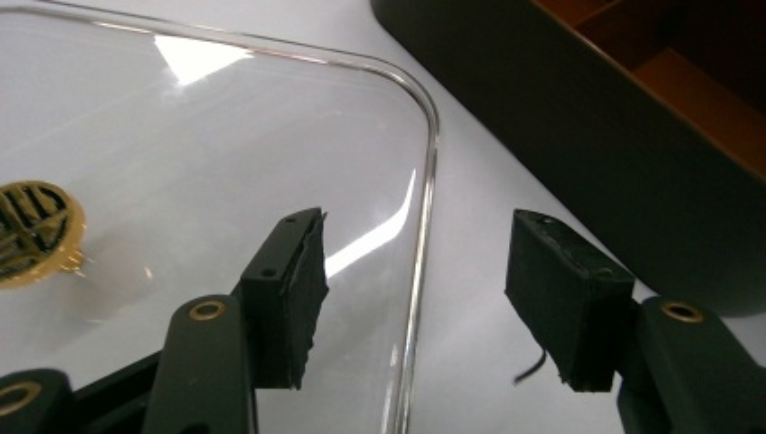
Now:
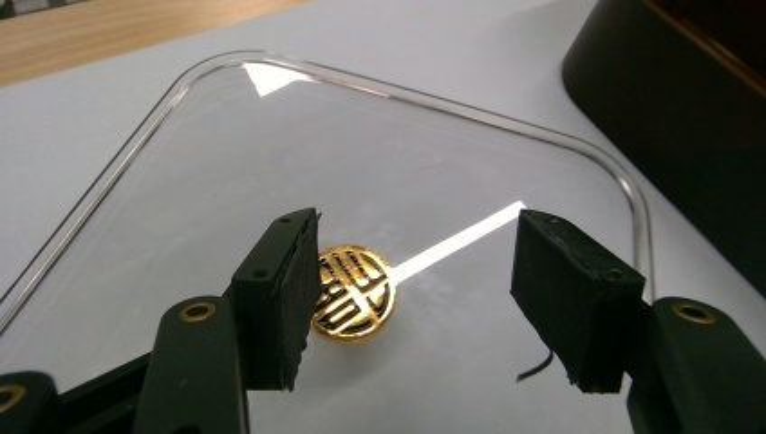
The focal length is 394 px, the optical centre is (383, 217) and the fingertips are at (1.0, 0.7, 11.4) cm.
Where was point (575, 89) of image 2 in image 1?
[386, 17]
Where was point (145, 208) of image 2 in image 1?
out of view
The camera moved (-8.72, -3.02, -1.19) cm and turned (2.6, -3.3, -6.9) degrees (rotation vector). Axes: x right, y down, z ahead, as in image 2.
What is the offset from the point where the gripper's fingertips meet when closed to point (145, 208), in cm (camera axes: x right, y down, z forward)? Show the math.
Match in image 1: out of view, so can't triangulate
Depth ≈ 17.6 cm
Right of the camera = (x - centre x) · depth / focal length = (145 - 383) · 17.6 / 394 = -10.6 cm
Down from the camera = (y - centre y) · depth / focal length = (208 - 217) · 17.6 / 394 = -0.4 cm
From the fingertips = (right, down, depth) - fingertips = (-10.6, -0.4, 17.6) - (1.0, 0.7, 11.4) = (-11.6, -1.1, 6.2) cm
Between the fingers? no
